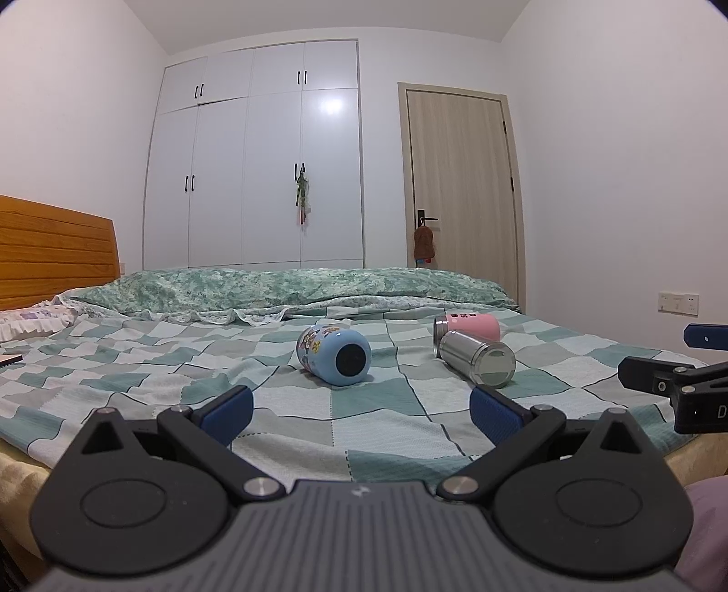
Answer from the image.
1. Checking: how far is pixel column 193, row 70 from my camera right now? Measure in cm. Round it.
Relative to the camera, pixel column 193, row 70 sits at a depth of 212 cm.
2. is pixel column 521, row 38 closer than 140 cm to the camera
no
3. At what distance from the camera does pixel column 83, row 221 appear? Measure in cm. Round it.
Seen from the camera, pixel column 83, row 221 lies at a depth of 145 cm.
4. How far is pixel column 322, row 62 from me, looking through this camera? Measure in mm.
The camera sees pixel column 322, row 62 at a depth of 2184 mm.
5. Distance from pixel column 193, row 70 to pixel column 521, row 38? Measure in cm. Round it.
Pixel column 193, row 70 lies at a distance from pixel column 521, row 38 of about 271 cm.
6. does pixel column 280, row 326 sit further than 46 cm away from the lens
yes
